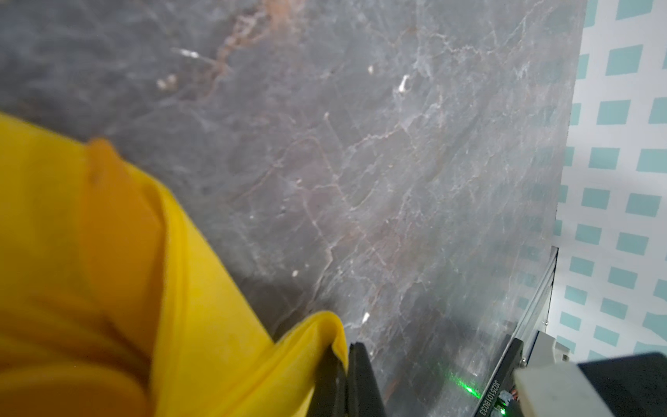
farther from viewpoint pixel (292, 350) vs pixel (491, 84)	Pixel (491, 84).
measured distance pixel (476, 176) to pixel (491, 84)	55 mm.
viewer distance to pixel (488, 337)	252 mm.
